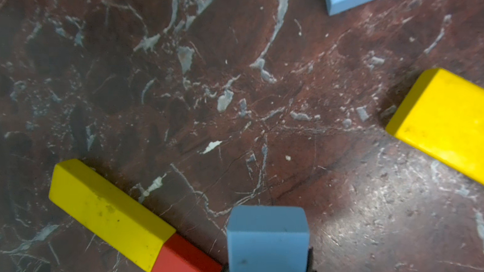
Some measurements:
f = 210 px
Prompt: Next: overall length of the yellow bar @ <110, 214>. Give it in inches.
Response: 3.5 inches.

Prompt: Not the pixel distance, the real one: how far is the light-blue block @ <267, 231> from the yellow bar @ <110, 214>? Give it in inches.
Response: Straight line: 4.9 inches.

